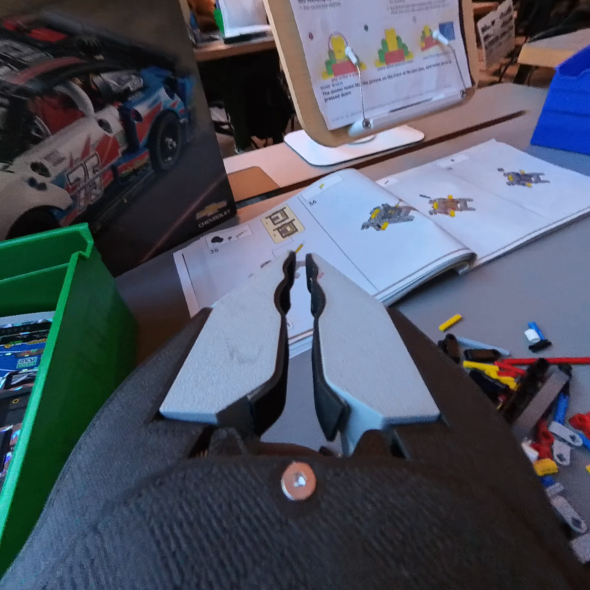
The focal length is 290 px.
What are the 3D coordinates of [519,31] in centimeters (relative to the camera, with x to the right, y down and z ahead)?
(219.5, -257.2, 261.6)

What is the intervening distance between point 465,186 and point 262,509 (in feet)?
1.43

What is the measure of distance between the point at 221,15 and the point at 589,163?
1882mm

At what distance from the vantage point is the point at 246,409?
2.68 inches

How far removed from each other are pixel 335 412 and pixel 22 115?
30.2 centimetres

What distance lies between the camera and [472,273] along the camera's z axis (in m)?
0.27

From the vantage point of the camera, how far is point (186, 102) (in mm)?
274

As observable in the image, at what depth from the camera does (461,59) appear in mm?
417

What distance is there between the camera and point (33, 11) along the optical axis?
0.19m

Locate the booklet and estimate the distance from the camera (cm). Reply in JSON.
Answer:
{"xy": [385, 232], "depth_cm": 29.4}

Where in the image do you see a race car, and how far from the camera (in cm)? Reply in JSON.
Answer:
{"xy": [82, 117], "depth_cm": 23.4}

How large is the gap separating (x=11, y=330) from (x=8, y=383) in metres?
0.05

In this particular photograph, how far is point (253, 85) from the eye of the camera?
1660 mm

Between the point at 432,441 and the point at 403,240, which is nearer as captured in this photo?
the point at 432,441

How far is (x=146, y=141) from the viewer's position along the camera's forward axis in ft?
0.89

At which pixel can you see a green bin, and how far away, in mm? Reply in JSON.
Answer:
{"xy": [71, 328], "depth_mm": 154}

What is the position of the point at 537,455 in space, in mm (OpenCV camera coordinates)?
(137, 90, 162)

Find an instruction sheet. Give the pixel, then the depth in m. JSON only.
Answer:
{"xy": [378, 32], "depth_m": 0.357}

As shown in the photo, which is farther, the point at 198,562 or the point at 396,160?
the point at 396,160

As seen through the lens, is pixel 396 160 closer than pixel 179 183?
No

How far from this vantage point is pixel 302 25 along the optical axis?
0.32m
